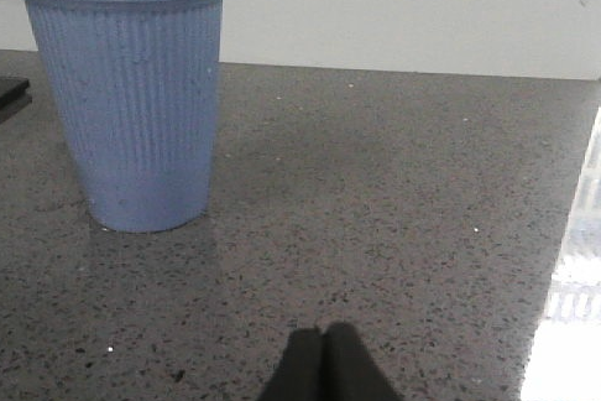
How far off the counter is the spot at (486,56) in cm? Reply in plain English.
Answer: Relative to the counter, the height of the spot at (486,56) is 1.6 centimeters.
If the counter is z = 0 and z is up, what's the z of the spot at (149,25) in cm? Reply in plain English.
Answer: Measured up from the counter, the spot at (149,25) is at 9.7 centimeters.
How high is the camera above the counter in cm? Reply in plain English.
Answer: The lens's height over the counter is 14.9 centimeters.
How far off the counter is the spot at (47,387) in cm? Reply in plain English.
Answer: Relative to the counter, the height of the spot at (47,387) is 0.0 centimeters.
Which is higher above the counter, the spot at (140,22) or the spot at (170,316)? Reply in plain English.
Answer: Of the spot at (140,22) and the spot at (170,316), the spot at (140,22) is higher.
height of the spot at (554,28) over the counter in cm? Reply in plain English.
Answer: Relative to the counter, the height of the spot at (554,28) is 4.3 centimeters.
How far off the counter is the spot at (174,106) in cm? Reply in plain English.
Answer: The spot at (174,106) is 6.3 centimeters above the counter.
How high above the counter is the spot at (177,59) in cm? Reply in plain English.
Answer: The spot at (177,59) is 8.3 centimeters above the counter.
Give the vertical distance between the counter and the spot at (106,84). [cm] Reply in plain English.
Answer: Measured up from the counter, the spot at (106,84) is at 7.4 centimeters.
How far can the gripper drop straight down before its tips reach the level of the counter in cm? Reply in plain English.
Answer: The fingertips are 6.6 centimeters off the counter.
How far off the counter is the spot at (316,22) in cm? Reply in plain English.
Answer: Measured up from the counter, the spot at (316,22) is at 3.8 centimeters.
